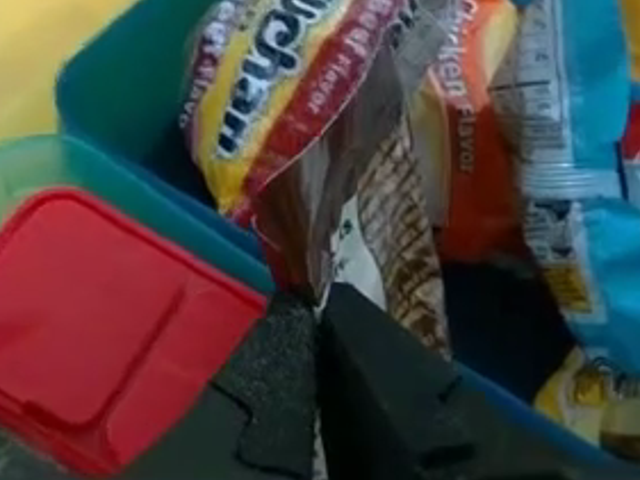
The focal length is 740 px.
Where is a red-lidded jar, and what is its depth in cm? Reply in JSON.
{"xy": [89, 326], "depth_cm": 13.4}
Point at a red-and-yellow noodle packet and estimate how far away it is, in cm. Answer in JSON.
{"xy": [349, 1], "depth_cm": 18.3}
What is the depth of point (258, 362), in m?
0.080
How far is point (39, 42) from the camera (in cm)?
28.2
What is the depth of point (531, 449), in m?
0.063
